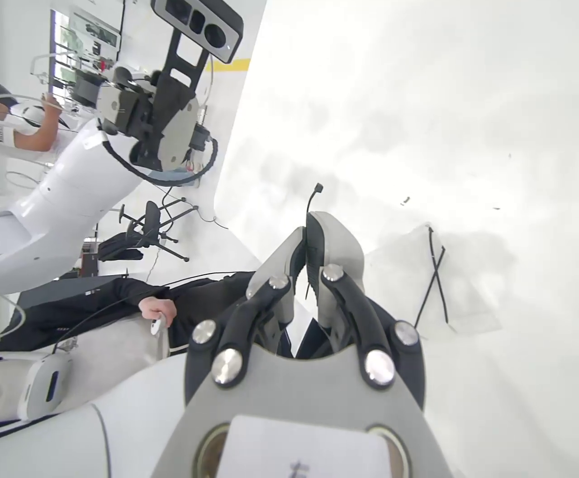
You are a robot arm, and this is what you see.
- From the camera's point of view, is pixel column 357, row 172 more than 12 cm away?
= yes
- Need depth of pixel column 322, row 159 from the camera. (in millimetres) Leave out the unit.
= 313
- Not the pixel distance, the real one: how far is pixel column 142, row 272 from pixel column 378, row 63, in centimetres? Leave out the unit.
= 431.0
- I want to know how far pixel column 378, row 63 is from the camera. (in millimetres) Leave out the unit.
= 265
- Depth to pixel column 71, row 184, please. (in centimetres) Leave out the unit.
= 27.1
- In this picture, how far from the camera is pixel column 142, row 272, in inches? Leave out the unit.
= 132.0
